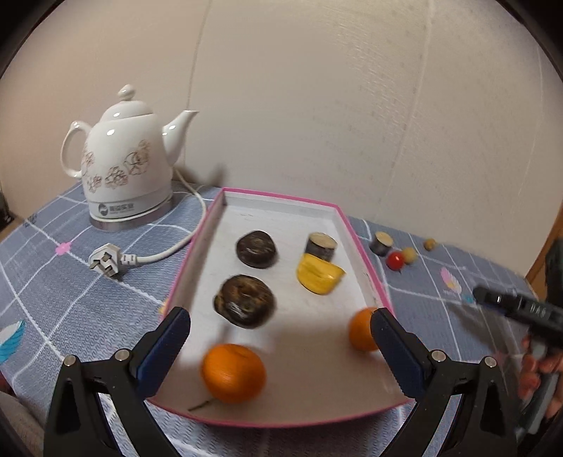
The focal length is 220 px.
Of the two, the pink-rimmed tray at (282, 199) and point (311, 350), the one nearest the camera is point (311, 350).
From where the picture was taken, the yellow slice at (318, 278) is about 20.5 centimeters away.
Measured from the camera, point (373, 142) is 32.0 centimeters away.
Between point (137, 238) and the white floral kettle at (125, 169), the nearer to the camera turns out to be the white floral kettle at (125, 169).
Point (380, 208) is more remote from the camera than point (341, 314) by 18.6 centimeters.
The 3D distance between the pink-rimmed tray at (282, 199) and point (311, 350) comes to 23.5 centimeters.
